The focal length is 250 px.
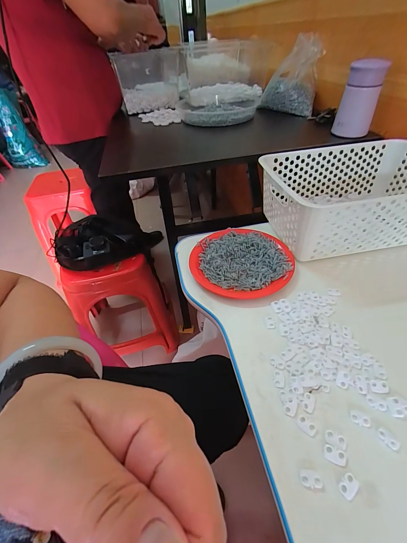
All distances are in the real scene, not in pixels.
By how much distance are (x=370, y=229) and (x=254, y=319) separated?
0.723 ft

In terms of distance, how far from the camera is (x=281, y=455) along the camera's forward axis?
0.765ft

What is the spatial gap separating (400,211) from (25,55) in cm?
91.4

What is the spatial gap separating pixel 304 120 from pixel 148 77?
0.900 m

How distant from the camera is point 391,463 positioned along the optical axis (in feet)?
0.727

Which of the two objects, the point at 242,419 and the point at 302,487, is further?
the point at 242,419

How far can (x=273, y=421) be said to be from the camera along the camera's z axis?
0.253 m

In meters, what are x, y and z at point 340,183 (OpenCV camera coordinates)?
(0.286, -0.183, 0.523)

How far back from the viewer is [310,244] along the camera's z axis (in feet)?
1.256

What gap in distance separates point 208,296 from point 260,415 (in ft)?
0.544

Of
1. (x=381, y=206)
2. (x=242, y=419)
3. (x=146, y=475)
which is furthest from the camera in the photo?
(x=242, y=419)

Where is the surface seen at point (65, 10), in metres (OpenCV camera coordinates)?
(-0.325, -0.617, 0.591)

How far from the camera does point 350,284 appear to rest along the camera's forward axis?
374 millimetres

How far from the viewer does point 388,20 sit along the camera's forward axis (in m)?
0.464

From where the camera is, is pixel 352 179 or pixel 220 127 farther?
pixel 220 127

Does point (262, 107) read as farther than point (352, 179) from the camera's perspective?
Yes

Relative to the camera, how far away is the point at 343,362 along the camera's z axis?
28.8cm

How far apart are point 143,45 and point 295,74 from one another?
0.526m

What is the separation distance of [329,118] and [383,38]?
152 millimetres

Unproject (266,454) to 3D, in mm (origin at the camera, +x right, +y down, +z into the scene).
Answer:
(60, 172, 235)

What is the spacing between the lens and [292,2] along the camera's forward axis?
2.319 feet

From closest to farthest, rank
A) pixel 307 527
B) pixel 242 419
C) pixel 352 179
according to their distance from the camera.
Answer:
pixel 307 527 < pixel 242 419 < pixel 352 179

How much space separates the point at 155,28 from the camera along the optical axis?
0.755 meters
